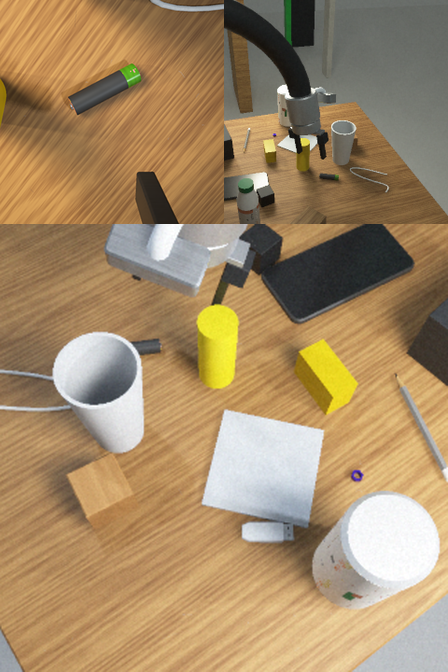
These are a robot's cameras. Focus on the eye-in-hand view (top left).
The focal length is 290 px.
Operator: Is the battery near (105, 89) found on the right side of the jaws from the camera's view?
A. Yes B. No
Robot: A.
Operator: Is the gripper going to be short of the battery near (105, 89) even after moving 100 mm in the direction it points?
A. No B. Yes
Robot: A.
